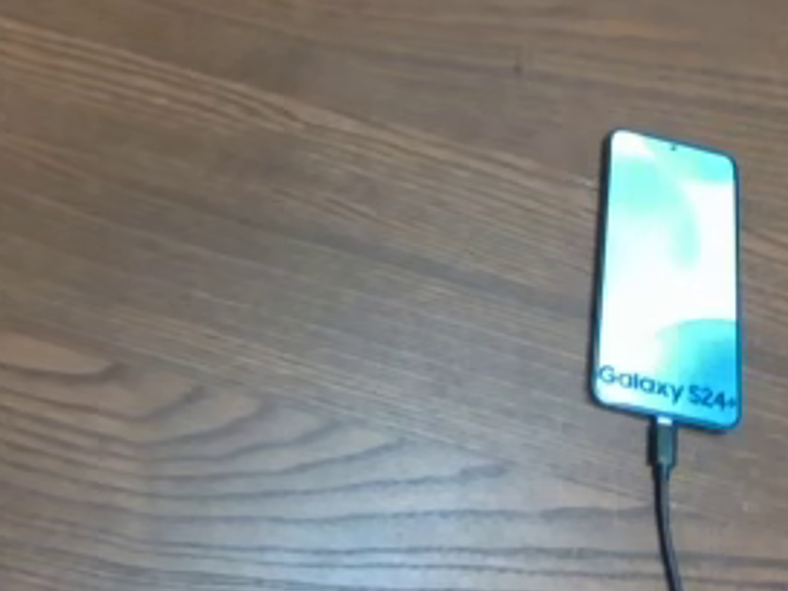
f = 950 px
width (the phone):
7 cm.
camera range to the phone:
48 cm.
